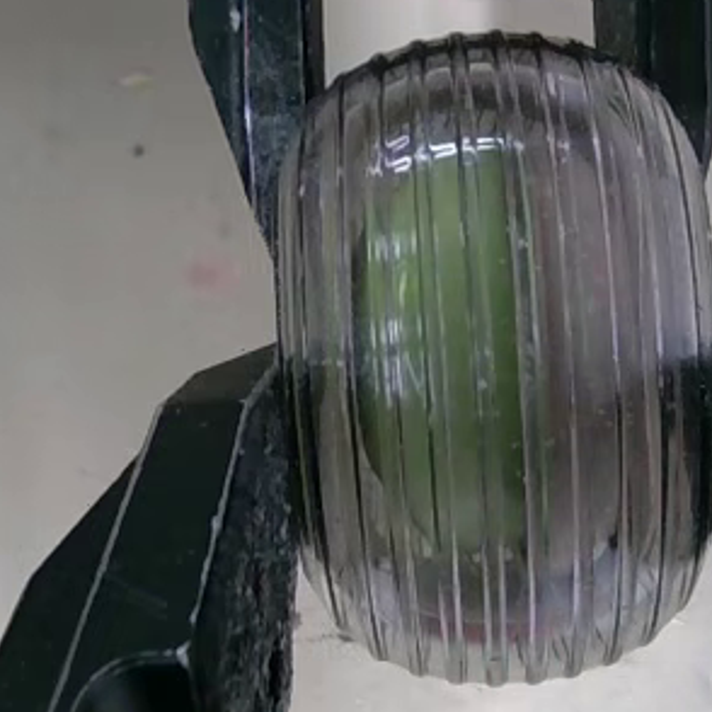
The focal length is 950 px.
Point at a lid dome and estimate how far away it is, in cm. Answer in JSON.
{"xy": [492, 437], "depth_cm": 8.4}
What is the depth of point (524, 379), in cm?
8.3
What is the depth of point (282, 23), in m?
0.110
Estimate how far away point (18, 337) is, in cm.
18.9
